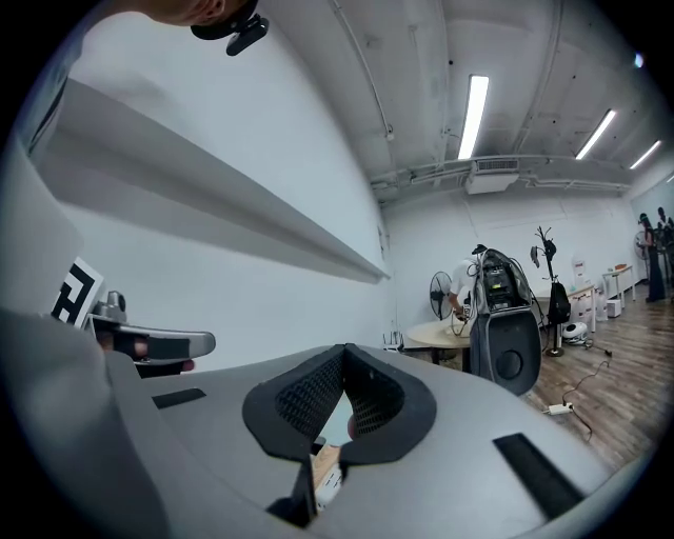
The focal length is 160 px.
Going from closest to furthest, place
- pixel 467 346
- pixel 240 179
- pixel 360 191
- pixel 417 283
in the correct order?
1. pixel 240 179
2. pixel 467 346
3. pixel 360 191
4. pixel 417 283

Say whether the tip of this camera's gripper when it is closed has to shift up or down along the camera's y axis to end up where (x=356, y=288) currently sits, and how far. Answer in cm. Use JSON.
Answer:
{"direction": "down", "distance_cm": 15.0}

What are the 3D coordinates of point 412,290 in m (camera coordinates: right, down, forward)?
(1.340, 0.422, 2.816)

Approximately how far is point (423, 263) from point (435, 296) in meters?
0.724

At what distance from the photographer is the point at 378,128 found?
1565 mm

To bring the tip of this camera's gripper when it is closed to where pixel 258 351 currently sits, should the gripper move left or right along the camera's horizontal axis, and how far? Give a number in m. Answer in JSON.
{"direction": "left", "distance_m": 0.275}

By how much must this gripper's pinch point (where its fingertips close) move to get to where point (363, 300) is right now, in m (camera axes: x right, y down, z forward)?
(0.250, 0.294, 1.529)

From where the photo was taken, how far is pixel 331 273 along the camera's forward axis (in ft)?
3.494

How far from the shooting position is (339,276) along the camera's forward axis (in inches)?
46.71

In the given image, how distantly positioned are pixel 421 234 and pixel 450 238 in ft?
1.797

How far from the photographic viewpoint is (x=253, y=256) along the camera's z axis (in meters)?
0.525

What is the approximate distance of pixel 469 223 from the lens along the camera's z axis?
2.484m

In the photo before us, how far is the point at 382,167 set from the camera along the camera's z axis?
2.219m

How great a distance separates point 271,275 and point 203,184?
386 millimetres

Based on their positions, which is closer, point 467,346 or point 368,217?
point 467,346

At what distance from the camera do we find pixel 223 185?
1.189ft

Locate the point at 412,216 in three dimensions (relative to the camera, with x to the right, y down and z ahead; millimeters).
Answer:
(1456, -1043, 2996)

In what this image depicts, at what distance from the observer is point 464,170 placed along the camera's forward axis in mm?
2111

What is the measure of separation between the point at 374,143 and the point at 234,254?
7.325 ft

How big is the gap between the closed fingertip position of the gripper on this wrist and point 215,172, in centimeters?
47.4

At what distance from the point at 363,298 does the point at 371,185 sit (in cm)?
196.5

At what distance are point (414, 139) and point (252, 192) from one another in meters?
2.484

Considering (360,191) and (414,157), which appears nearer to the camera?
(360,191)

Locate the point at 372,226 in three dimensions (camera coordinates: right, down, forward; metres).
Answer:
(0.386, -0.498, 1.891)

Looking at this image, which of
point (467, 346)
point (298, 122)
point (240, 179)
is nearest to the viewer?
point (240, 179)

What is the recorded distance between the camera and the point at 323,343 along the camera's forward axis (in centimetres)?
84.8

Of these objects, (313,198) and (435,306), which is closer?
(313,198)
